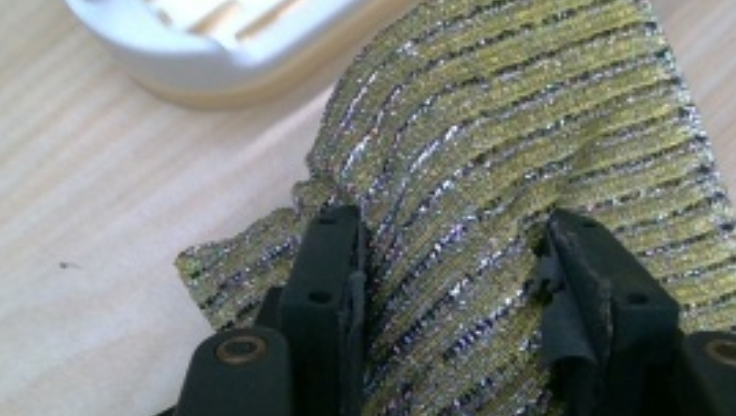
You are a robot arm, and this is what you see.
* **white slotted rack (x, y):** (179,64)
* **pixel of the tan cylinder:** Not in this picture
